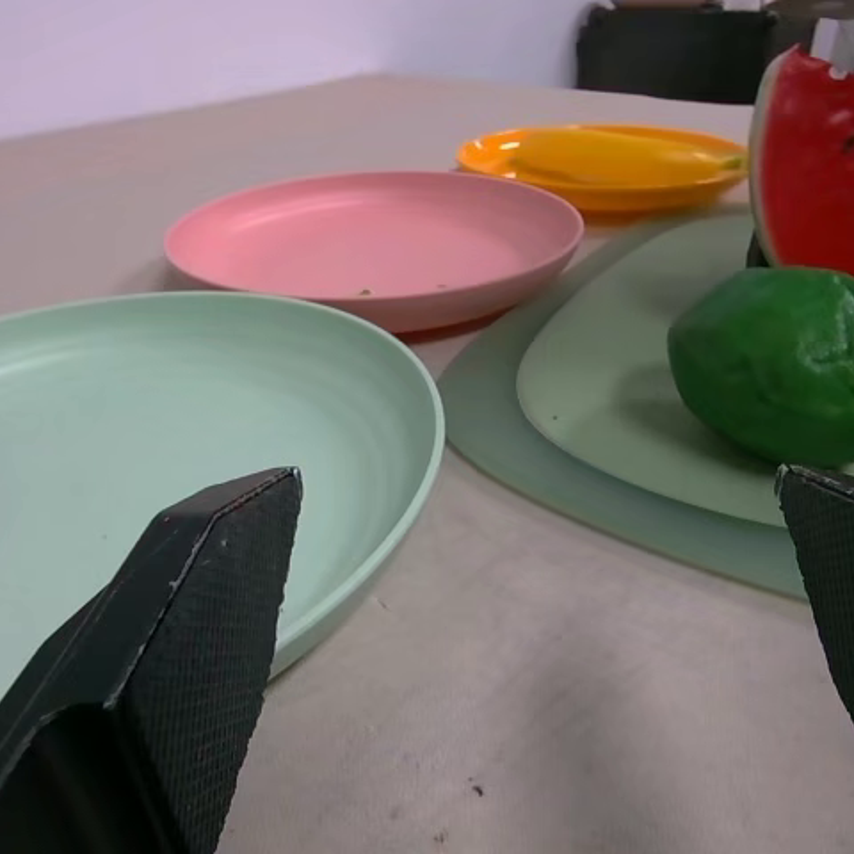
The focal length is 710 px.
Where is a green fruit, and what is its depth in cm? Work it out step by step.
Position in the image: (803, 363)
Edge pixels: (756, 454), (846, 274)
Apparent size = sqrt((846 - 756)^2 + (454 - 274)^2) = 201 px
Real size ≈ 4.9 cm
Depth = focal length * real size / apparent size = 710 * 4.9 / 201 = 17.3 cm
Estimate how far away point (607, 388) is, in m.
0.23
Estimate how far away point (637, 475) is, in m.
0.19
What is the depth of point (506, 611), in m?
0.15
